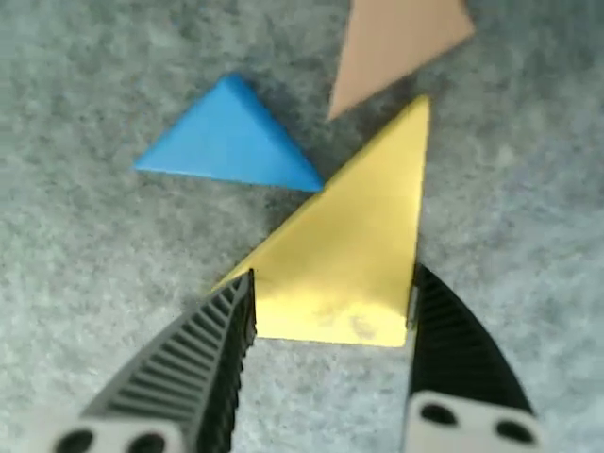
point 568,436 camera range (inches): 6.5
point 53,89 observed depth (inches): 5.1
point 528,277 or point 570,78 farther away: point 528,277
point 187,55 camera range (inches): 4.8
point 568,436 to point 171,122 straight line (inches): 7.3
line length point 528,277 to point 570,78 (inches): 2.4
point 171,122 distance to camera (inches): 5.1
